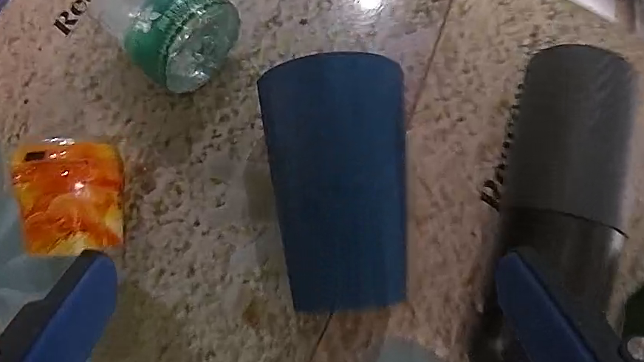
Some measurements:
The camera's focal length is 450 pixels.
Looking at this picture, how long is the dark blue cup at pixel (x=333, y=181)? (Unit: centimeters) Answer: Best guess, 12.2 centimeters.
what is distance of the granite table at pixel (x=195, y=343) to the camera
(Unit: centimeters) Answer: Estimated at 23.7 centimeters.
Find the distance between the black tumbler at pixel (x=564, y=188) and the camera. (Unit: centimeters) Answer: Depth: 20.0 centimeters.
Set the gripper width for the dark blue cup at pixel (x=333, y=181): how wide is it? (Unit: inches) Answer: Around 2.6 inches across.
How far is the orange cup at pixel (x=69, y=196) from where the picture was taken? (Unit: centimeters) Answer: I'd say 20.5 centimeters.
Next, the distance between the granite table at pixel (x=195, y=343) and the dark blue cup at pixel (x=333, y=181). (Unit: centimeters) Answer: approx 13.3 centimeters
